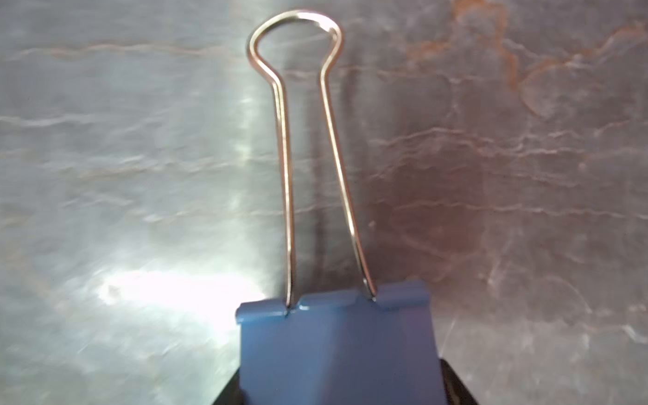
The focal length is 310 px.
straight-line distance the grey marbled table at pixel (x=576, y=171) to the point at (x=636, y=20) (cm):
4.2
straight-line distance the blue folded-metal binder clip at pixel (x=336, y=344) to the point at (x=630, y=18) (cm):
12.1
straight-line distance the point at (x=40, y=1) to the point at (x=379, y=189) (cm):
10.9
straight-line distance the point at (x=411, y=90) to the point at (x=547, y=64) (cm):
4.1
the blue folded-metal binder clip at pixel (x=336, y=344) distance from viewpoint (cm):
8.1
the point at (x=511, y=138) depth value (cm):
9.5
